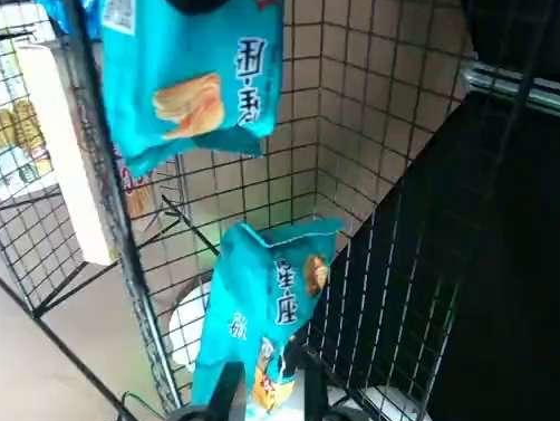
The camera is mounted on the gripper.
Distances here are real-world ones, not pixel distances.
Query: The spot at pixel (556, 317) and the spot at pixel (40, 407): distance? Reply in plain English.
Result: The distance separating the spot at pixel (556, 317) and the spot at pixel (40, 407) is roughly 0.764 m.
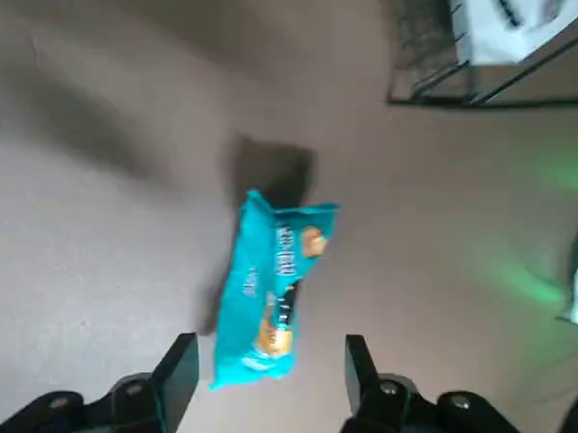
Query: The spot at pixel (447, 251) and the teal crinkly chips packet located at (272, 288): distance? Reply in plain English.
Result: The distance separating the spot at pixel (447, 251) and the teal crinkly chips packet located at (272, 288) is roughly 0.185 m.
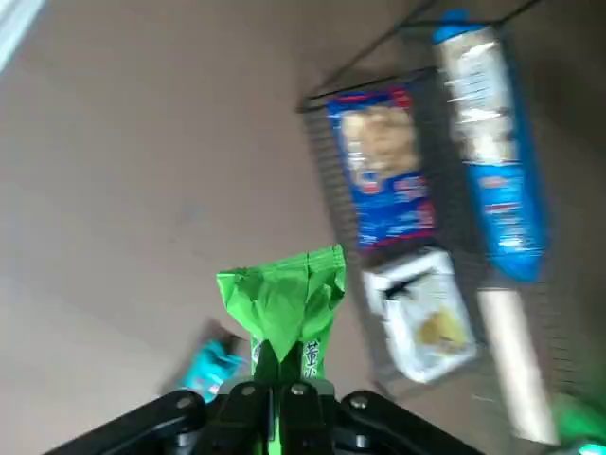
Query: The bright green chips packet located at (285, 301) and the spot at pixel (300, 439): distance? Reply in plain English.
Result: The distance separating the bright green chips packet located at (285, 301) and the spot at pixel (300, 439) is roughly 0.068 m.
